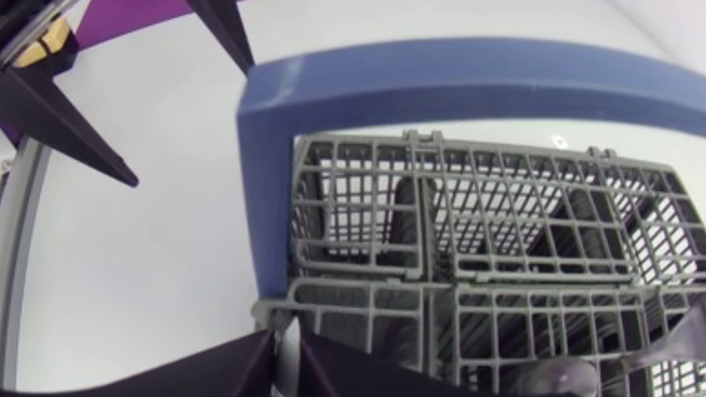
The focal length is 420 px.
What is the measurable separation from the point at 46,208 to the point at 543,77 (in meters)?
0.408

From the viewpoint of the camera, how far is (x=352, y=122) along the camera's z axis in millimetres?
77

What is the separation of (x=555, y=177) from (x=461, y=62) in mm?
135

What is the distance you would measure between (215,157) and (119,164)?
0.196 metres

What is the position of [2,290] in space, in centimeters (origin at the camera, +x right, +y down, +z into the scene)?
(-27.0, 6.8, 23.1)

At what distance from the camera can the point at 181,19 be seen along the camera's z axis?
1.689ft

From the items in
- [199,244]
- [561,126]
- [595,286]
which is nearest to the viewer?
[595,286]

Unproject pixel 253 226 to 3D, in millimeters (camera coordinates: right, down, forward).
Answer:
(-26, 7, 105)

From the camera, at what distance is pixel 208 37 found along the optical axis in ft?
1.562

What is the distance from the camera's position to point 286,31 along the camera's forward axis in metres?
0.474

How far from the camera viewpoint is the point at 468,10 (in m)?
0.518

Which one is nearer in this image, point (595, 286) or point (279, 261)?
point (279, 261)

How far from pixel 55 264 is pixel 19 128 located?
216 mm

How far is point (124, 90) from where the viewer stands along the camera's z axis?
41.7 centimetres

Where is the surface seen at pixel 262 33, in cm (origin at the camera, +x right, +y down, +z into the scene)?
(-10.5, -20.5, 47.4)

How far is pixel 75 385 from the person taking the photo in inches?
8.70

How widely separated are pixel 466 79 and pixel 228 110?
35.1 centimetres

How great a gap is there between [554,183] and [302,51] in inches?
13.55

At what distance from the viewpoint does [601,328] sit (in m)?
0.142

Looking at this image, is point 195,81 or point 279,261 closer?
point 279,261

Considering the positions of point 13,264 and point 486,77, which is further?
point 13,264

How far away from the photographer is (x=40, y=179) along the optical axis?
330 millimetres

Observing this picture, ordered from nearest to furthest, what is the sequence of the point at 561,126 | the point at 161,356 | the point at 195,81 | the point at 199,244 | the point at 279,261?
the point at 279,261
the point at 161,356
the point at 199,244
the point at 561,126
the point at 195,81
